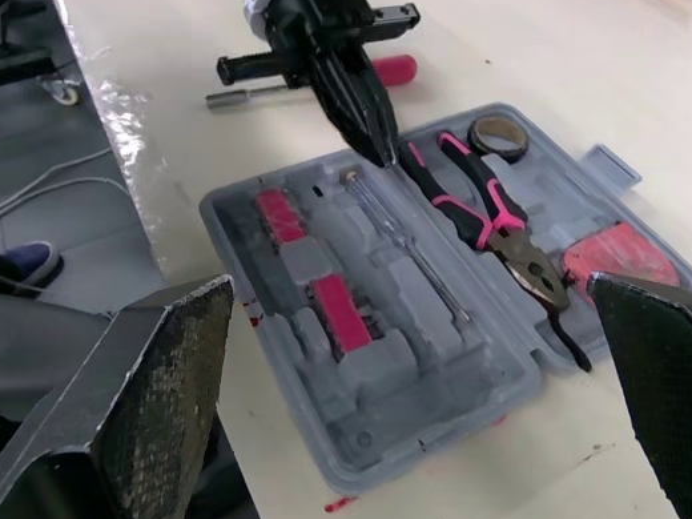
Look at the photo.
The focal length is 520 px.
> What depth would a depth sensor at the camera report for pixel (337, 515) (m)? Digits only.
0.228
> If I'm looking through this camera, how far away is pixel (194, 188) (m)? Digits only.
0.354
> From the camera, how far is pixel (328, 377) (m)? Digits only.
0.258
